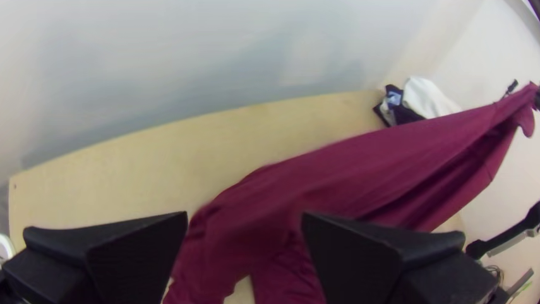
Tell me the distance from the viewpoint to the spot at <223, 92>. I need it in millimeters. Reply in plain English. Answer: The z-distance from the camera to the spot at <223, 92> is 582 millimeters.
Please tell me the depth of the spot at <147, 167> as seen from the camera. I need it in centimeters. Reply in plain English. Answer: The spot at <147, 167> is at a depth of 33.1 centimeters.
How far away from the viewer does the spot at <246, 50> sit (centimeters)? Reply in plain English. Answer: The depth of the spot at <246, 50> is 50.1 centimeters.
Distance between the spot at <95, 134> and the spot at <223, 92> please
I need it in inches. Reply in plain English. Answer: A straight line from the spot at <95, 134> to the spot at <223, 92> would be 14.7 inches long.
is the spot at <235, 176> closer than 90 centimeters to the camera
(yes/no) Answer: Yes.
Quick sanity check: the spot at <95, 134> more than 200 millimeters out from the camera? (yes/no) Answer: Yes.
